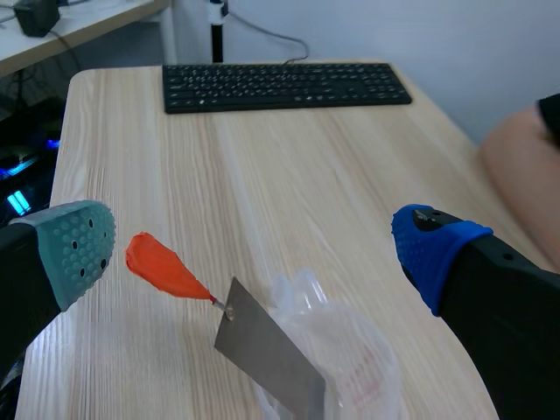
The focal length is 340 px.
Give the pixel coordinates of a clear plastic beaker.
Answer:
[346, 362]

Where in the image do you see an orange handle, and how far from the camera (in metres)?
(162, 267), 0.157 metres

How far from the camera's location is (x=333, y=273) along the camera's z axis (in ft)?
1.18

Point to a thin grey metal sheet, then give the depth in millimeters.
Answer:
(267, 351), 212 millimeters

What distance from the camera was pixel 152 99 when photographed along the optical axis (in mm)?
523

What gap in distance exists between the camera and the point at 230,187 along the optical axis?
0.42 m

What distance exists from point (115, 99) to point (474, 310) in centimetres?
56.0

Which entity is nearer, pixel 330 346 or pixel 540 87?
pixel 330 346

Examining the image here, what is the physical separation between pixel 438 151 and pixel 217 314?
15.78 inches

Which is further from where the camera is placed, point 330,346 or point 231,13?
point 231,13

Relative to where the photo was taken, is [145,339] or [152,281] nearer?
[152,281]

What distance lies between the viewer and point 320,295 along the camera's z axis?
1.113ft

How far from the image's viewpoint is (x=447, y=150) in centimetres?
52.0

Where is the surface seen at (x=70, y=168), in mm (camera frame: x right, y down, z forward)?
(-262, -49, 414)

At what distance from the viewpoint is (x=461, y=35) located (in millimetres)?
611

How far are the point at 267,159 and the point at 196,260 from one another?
17.5 cm

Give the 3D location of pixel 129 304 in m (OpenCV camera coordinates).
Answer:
(-0.143, 0.088, 0.313)

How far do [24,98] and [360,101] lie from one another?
92.5 cm

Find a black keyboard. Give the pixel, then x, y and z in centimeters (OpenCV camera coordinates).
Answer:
(284,86), at (-0.1, -20.1, 56.3)

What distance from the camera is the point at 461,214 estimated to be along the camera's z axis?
1.425ft

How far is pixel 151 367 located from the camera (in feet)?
0.92
